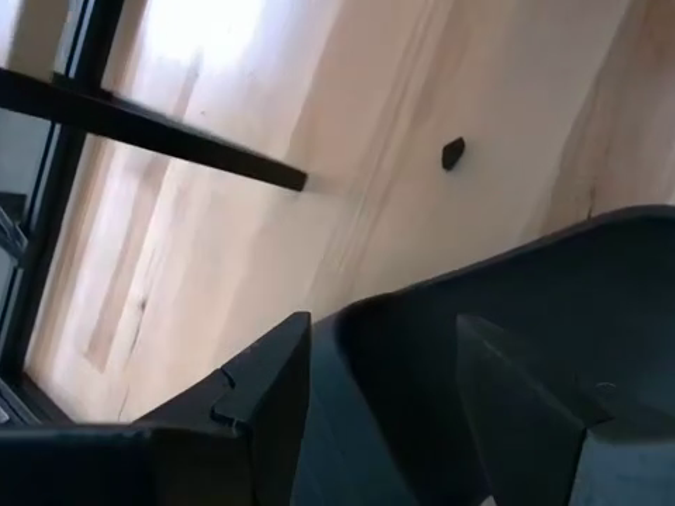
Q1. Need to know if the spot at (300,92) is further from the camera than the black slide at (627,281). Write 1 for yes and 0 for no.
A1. 1

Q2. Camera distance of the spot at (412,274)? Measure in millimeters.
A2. 229

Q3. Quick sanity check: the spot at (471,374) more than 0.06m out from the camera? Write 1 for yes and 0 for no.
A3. 1

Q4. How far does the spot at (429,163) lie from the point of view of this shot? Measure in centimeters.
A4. 22.6

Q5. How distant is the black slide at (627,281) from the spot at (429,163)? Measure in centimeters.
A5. 10.3

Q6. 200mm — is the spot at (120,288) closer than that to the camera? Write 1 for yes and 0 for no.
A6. 0

